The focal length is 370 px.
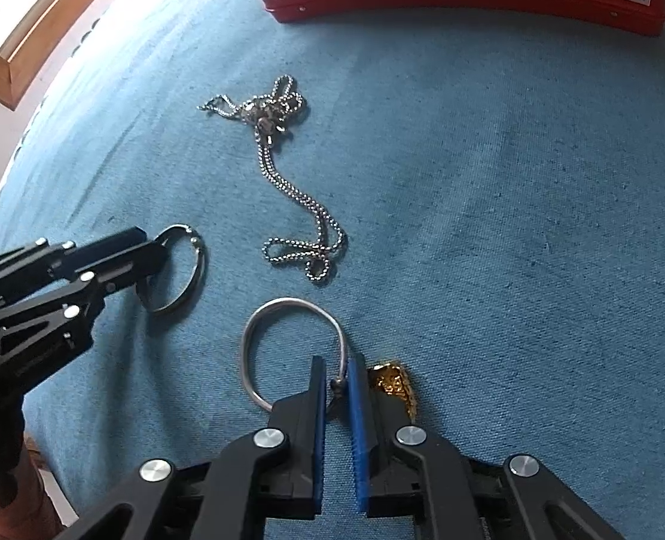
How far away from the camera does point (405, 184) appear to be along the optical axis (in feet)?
0.446

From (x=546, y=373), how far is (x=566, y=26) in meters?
0.162

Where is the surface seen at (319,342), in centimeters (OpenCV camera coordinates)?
(-0.5, 2.7, 13.3)

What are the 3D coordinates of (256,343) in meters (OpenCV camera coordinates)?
(-0.031, 0.029, 0.144)

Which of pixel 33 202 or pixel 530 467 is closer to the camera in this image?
pixel 530 467

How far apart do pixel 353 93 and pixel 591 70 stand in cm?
11.4

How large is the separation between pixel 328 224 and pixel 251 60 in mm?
137

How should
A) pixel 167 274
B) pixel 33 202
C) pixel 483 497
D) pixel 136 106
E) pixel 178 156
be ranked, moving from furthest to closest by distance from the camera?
pixel 33 202 > pixel 136 106 > pixel 178 156 > pixel 167 274 > pixel 483 497

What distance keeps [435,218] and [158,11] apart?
44.3 centimetres

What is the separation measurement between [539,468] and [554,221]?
0.083 metres

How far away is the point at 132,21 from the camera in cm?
37.0

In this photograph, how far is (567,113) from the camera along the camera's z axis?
11.5cm

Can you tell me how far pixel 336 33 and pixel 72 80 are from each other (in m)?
0.490

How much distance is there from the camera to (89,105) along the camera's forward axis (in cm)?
31.6

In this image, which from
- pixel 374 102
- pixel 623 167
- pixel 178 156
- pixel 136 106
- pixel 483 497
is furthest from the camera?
pixel 136 106

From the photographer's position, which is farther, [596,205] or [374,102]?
[374,102]

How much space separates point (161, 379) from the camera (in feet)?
0.524

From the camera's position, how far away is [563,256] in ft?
0.346

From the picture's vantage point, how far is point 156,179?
20.4 centimetres

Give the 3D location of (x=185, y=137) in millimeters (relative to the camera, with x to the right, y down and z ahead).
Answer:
(-90, -81, 203)

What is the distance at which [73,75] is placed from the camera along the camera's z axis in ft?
1.366

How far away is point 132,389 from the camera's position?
0.547 feet

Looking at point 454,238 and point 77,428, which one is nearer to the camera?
point 454,238
